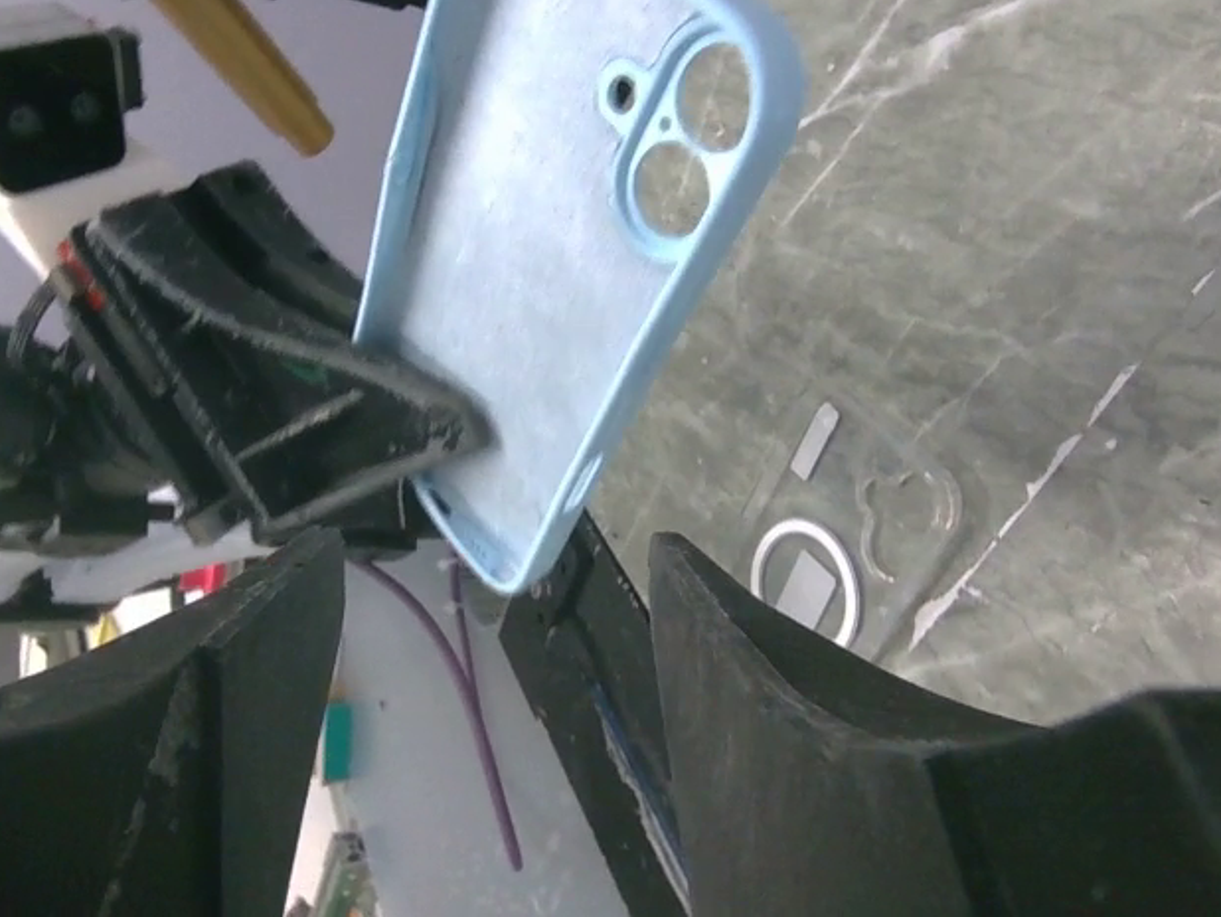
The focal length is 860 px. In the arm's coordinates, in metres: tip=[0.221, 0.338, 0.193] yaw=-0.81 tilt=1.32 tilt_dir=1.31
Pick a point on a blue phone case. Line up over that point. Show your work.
Blue phone case: at (532, 289)
Where the gripper would land: (1103, 540)
Offset right in the image ≈ -0.018 m
Offset up in the image ≈ 0.051 m
Image right, in the arm's axes = (cos(yaw), sin(yaw)) = (cos(-0.81), sin(-0.81)) = (0.689, -0.724)
Image up, in the arm's axes = (-sin(yaw), cos(yaw)) = (0.724, 0.689)
Move = offset right · image right + offset up · image up = -0.018 · (0.689, -0.724) + 0.051 · (0.724, 0.689) = (0.025, 0.048) m
New position = tip + move = (0.221, 0.338) + (0.025, 0.048) = (0.246, 0.386) m
Distance to move = √(0.025² + 0.048²) = 0.054 m
Lined up already (within 0.02 m)? 0.054 ≥ 0.02, so no
